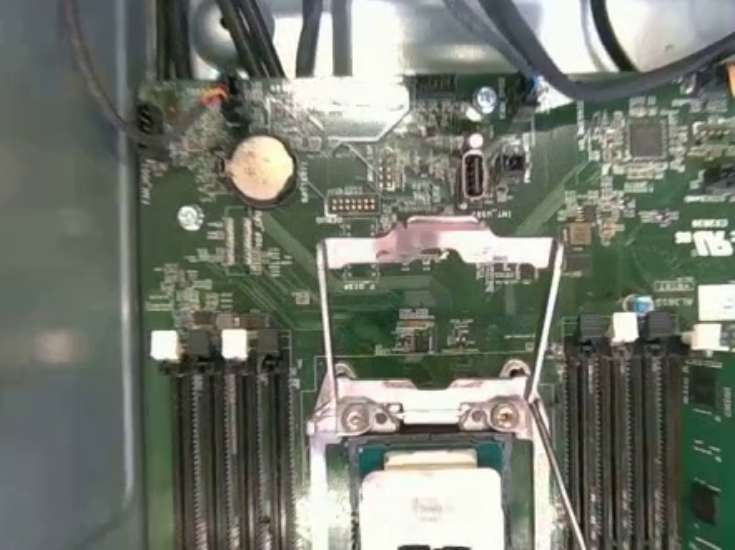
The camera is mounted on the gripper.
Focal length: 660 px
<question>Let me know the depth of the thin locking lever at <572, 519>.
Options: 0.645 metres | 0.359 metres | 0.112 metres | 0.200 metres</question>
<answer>0.200 metres</answer>
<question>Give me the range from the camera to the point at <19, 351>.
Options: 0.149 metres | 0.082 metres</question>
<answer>0.149 metres</answer>
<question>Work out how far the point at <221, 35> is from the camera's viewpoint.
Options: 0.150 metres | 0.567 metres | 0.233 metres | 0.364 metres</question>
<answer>0.233 metres</answer>
